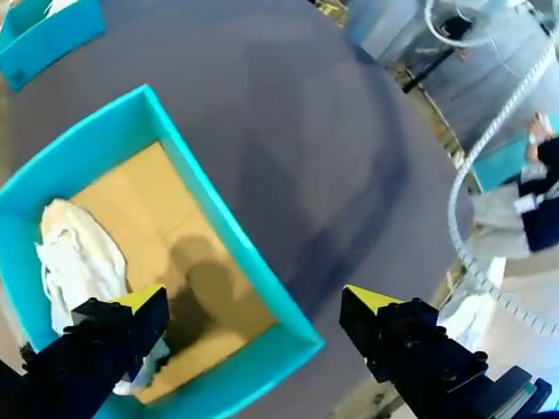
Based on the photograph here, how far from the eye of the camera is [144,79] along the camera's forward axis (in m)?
0.384

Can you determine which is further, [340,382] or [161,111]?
[340,382]

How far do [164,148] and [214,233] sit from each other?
0.160m

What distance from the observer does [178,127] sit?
1.263ft

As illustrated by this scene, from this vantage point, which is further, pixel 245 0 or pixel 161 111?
pixel 245 0

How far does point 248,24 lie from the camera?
19.55 inches

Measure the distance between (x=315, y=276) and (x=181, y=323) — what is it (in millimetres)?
227

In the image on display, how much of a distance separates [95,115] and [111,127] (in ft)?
0.126

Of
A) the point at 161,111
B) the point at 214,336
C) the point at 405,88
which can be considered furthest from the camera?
the point at 405,88

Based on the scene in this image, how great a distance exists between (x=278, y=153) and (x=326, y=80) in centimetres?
24.8

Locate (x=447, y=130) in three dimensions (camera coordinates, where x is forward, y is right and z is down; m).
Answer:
(1.935, 1.722, -0.761)

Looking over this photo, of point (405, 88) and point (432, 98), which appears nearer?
point (405, 88)

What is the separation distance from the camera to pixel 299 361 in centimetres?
22.4

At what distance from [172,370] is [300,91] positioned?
0.580 metres

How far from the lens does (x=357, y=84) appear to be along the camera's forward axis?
542mm

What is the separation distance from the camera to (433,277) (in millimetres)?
479

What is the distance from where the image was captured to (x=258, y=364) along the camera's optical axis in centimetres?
26.0

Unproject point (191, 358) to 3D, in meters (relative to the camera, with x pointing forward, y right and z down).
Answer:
(0.305, -0.129, 0.233)

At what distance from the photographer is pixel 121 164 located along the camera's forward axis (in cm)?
33.8

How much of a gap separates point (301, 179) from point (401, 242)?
25.6 cm

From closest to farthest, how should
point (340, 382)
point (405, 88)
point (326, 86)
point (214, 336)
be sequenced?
1. point (214, 336)
2. point (340, 382)
3. point (326, 86)
4. point (405, 88)

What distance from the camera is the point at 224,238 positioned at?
0.324m

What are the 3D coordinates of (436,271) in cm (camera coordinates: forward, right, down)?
(48.6, 38.4, 15.3)
